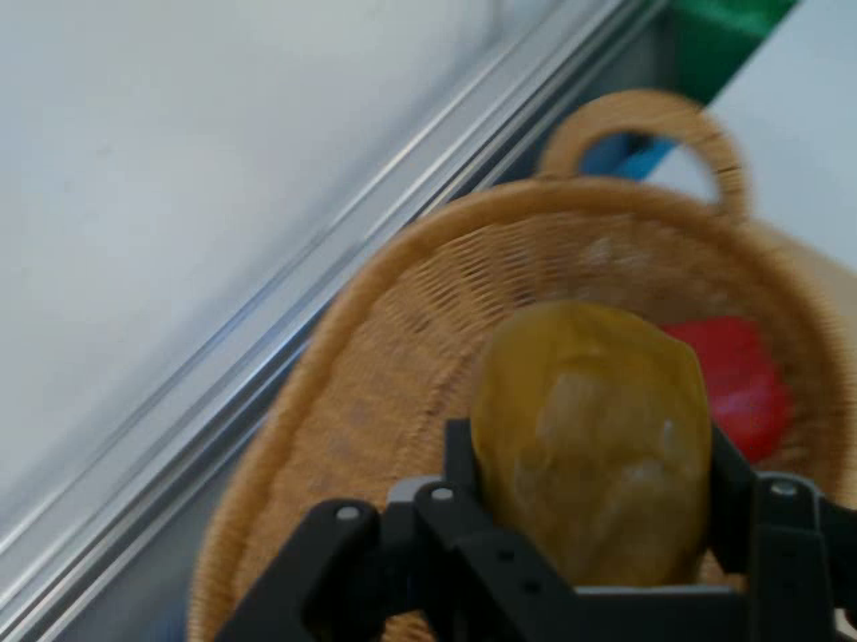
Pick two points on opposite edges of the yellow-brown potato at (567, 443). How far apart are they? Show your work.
True size ≈ 4.5 cm
Opposite edges: (474, 443), (710, 443)
Size in pixels = 710 - 474 = 236 px
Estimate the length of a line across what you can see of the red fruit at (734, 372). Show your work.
True size ≈ 6.8 cm
Opposite edges: (704, 319), (776, 447)
Size in pixels = sqrt((776 - 704)^2 + (447 - 319)^2) = 147 px
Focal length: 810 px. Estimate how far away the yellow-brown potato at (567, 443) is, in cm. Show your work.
Depth = focal length * true size / size in pixels = 810 * 4.5 / 236 = 15.4 cm
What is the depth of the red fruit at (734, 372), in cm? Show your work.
Depth = focal length * true size / size in pixels = 810 * 6.8 / 147 = 37.5 cm
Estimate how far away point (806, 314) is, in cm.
38.1
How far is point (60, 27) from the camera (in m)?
0.428
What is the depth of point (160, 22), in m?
0.466
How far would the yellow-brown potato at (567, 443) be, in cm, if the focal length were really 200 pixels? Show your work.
Depth = focal length * true size / size in pixels = 200 * 4.5 / 236 = 3.8 cm
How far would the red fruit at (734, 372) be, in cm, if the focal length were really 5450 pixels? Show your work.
Depth = focal length * true size / size in pixels = 5450 * 6.8 / 147 = 252.1 cm
